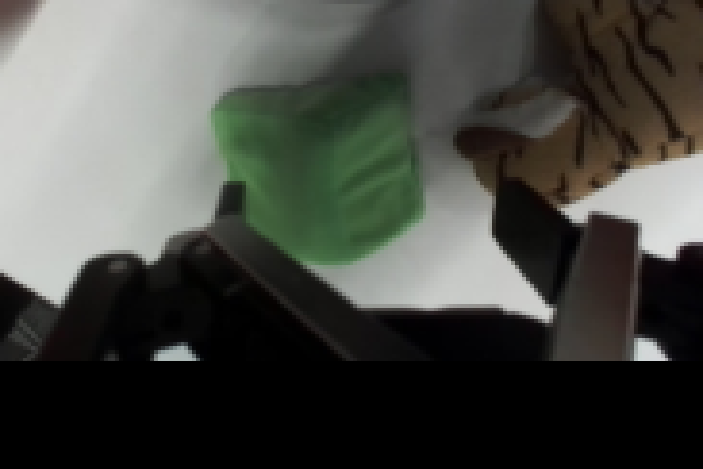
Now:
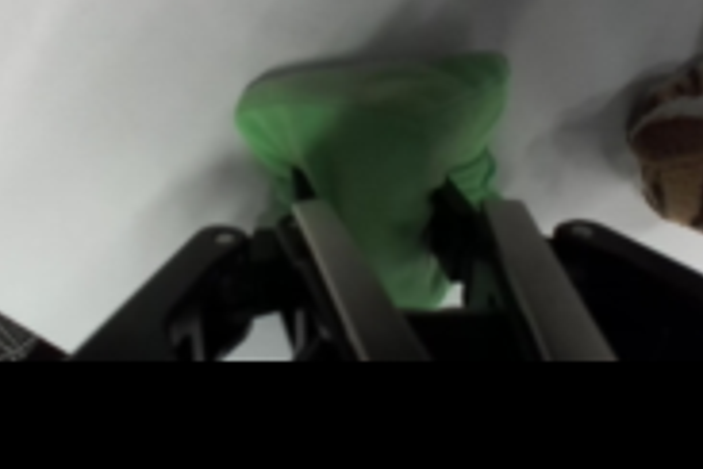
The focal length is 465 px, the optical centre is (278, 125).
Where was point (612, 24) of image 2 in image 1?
[453, 58]
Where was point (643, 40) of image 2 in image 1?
[478, 68]
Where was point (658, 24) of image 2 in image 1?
[488, 57]
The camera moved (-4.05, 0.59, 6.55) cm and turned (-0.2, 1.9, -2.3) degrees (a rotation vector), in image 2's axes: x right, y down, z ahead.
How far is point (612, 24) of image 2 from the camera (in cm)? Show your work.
Same point in image 1: (453, 58)
Lens distortion: small
With the camera's turn undone = (453, 58) rotated by (0.2, -1.9, 2.3) degrees = (438, 64)
Disparity in x = 438 - 612 = -174 px
Pixels from centre = 438 - 278 = 160 px
Depth = (focal length · move right - pixels from centre · move ahead) / disparity = (465 · (-4.05) - 160 · 6.55) / (-174) = (-1883.25 - 1048) / (-174) = -2931.25 / (-174) = 16.8 cm
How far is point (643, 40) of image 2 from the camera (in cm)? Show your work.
Same point in image 1: (478, 68)
Lens distortion: small
With the camera's turn undone = (478, 68) rotated by (0.2, -1.9, 2.3) degrees = (462, 75)
Disparity in x = 462 - 643 = -181 px
Pixels from centre = 462 - 278 = 184 px
Depth = (focal length · move right - pixels from centre · move ahead) / disparity = (465 · (-4.05) - 184 · 6.55) / (-181) = (-1883.25 - 1205.2) / (-181) = -3088.45 / (-181) = 17.1 cm
